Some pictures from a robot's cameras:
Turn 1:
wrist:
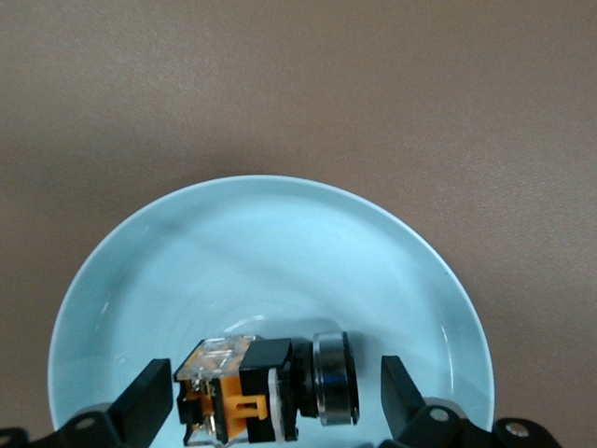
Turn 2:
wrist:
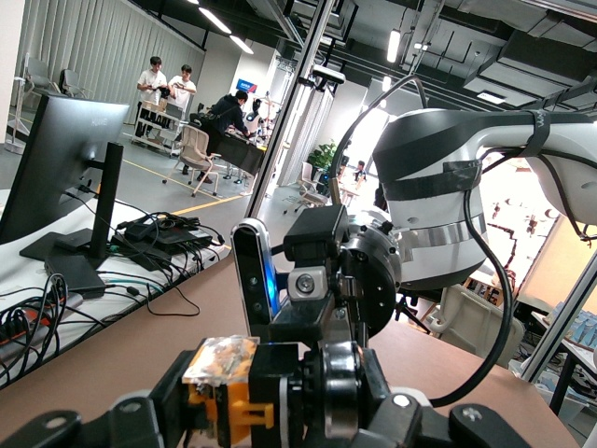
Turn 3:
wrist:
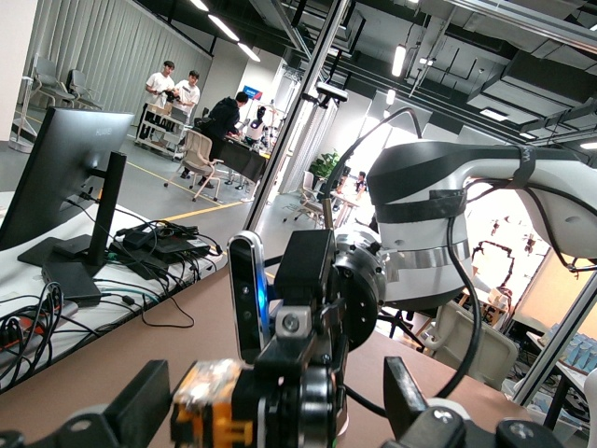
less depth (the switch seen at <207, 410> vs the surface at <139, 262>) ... The switch seen at <207, 410>
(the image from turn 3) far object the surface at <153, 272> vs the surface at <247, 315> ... The surface at <153, 272>
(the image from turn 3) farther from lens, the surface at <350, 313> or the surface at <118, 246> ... The surface at <118, 246>
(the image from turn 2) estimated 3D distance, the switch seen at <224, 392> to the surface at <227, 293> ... 1031 millimetres
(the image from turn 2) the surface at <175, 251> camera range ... 1218 millimetres
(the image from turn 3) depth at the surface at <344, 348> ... 295 millimetres
